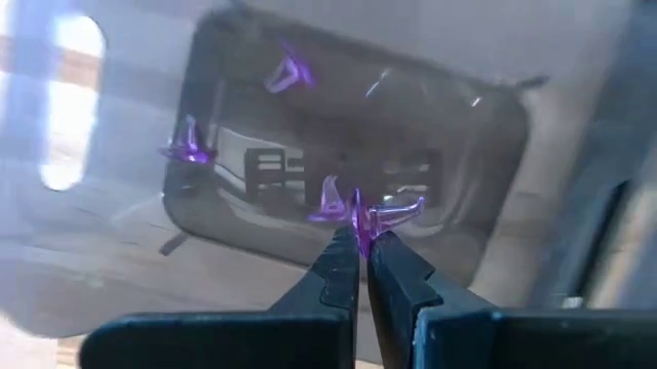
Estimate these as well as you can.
Operator: Depth reading at the purple trinket near (357,209), in mm? Roughly is fine. Say it as you would aloud.
Robot: one hundred seventy-four millimetres
Operator: Depth reading at the surface at (157,202), in mm? Roughly is fine. Say it as you would aloud.
Robot: one hundred seventy-nine millimetres
Operator: Depth reading at the surface at (297,172), in mm? Roughly is fine. Say it as you would aloud.
Robot: one hundred seventy-five millimetres
Operator: Depth reading at the surface at (446,42), in mm? Roughly is fine. Say it as you would aloud.
Robot: one hundred sixty-three millimetres
